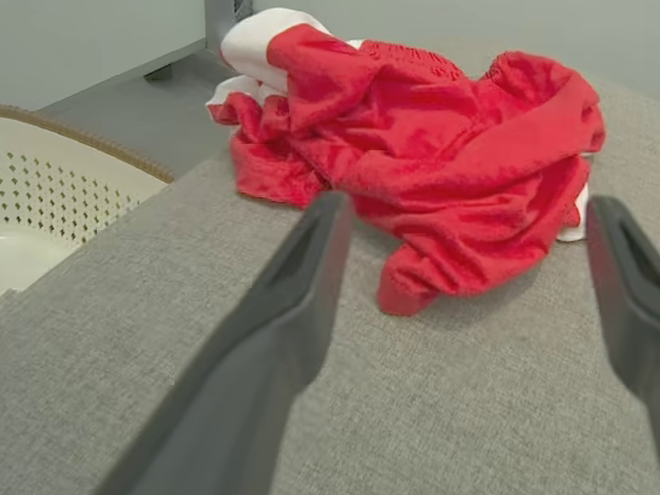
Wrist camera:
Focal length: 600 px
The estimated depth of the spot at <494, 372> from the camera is 0.239 meters.
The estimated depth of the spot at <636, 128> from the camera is 0.383 meters.
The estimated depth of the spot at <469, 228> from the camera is 0.242 meters.
